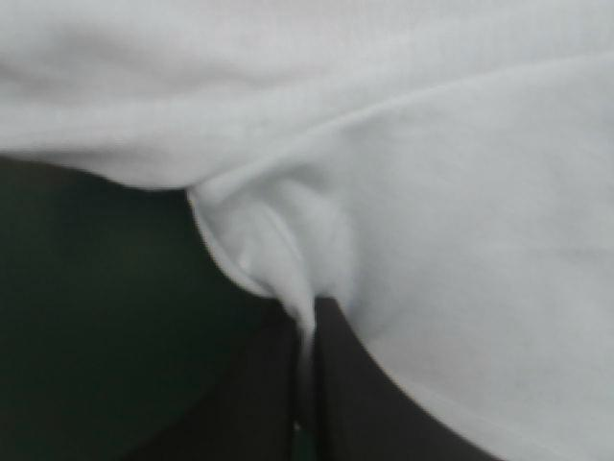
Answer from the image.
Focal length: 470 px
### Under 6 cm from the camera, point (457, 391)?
Nope.

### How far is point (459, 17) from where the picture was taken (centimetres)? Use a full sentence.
The scene depth at point (459, 17) is 9.5 cm.

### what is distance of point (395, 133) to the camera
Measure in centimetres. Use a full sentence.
The camera is separated from point (395, 133) by 10.1 cm.

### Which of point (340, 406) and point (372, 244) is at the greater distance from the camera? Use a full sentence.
Comparing how far point (340, 406) and point (372, 244) are from the camera, the farther is point (372, 244).

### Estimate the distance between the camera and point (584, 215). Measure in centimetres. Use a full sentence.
Seen from the camera, point (584, 215) lies at a depth of 11.1 cm.

